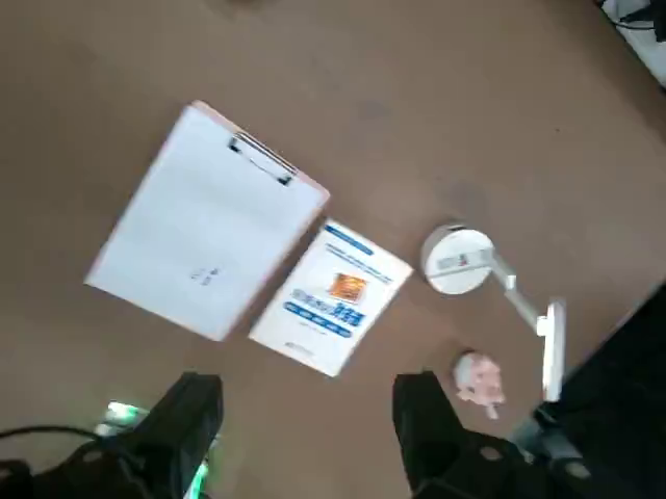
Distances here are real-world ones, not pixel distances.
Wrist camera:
Query: What's the spatial distance between the spot at pixel [237, 241] and the spot at pixel [435, 37]?
Result: approx. 16 inches
Query: In terms of distance to the camera, which is greater: the spot at pixel [631, 303] or the spot at pixel [401, 70]?
Result: the spot at pixel [631, 303]
Query: At what distance from the camera does the spot at pixel [435, 37] appear?
Result: approx. 21 inches
